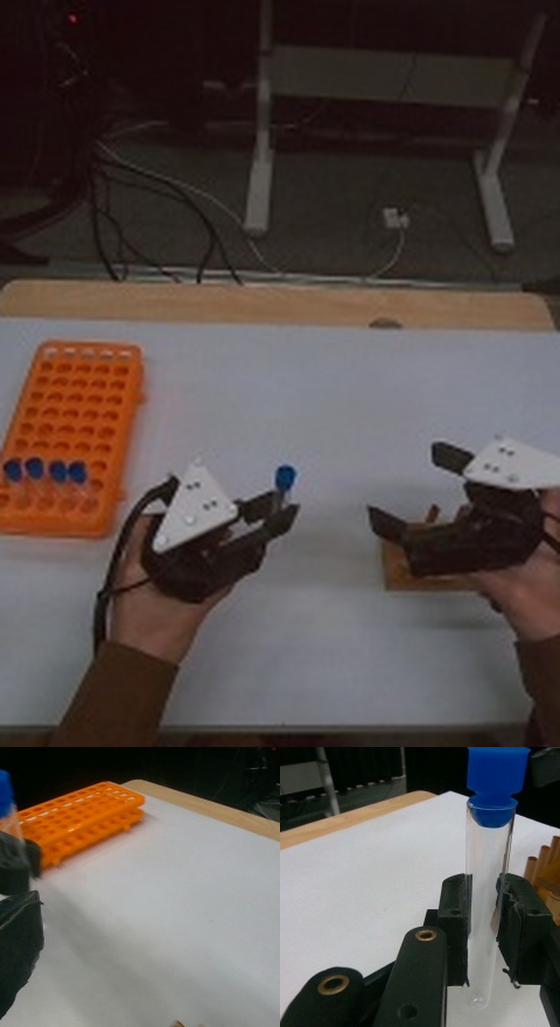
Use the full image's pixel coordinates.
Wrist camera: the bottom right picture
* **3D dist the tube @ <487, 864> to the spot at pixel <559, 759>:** 6.8 in
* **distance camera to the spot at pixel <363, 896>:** 12.4 in
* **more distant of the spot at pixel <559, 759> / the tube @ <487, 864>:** The spot at pixel <559, 759>
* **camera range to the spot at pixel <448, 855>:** 15.0 in
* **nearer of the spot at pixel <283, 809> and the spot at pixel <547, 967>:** The spot at pixel <547, 967>
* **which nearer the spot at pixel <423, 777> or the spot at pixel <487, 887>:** The spot at pixel <487, 887>
